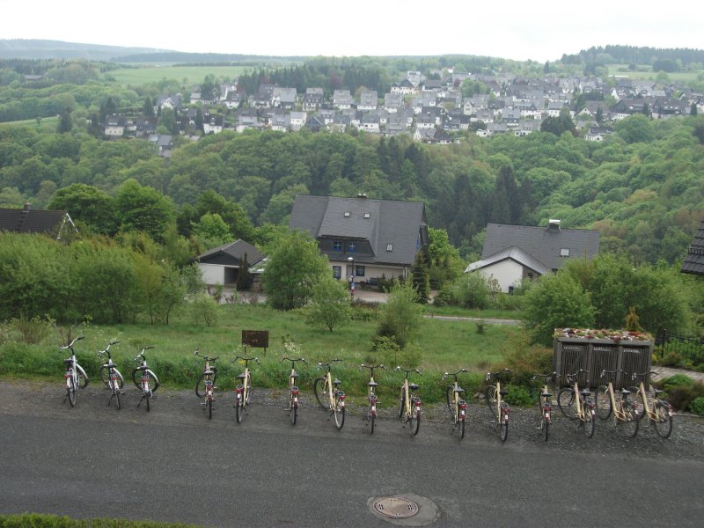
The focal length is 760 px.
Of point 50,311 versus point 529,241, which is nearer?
point 50,311

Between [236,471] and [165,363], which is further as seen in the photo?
[165,363]

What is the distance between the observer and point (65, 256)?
2798cm

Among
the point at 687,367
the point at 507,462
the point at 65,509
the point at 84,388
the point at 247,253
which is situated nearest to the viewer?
the point at 65,509

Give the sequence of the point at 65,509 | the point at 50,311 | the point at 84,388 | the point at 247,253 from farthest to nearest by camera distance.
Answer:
1. the point at 247,253
2. the point at 50,311
3. the point at 84,388
4. the point at 65,509

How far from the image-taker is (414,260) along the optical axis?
46.6 m

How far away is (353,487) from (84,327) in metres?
17.4

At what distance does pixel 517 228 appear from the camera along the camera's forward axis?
50.7 meters

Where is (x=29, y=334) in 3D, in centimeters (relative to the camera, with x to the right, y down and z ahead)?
(-713, 157, 1675)

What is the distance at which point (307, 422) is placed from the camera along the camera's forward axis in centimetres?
1205

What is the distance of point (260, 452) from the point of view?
35.5ft

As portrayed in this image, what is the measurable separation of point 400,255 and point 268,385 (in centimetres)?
3404

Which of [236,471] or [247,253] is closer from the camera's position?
[236,471]

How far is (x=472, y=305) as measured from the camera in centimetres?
4003

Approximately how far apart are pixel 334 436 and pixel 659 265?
19.5 m

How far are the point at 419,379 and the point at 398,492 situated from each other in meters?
4.14

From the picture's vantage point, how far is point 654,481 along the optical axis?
34.0 ft

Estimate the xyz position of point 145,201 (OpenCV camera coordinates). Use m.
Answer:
(-16.59, -5.06, 60.94)

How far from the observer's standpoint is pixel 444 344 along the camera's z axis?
2658cm

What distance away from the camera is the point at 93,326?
2558 cm

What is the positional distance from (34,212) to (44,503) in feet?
139

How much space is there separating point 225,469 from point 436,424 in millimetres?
3643

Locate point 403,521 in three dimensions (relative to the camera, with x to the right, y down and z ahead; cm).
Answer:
(61, 307, 904)
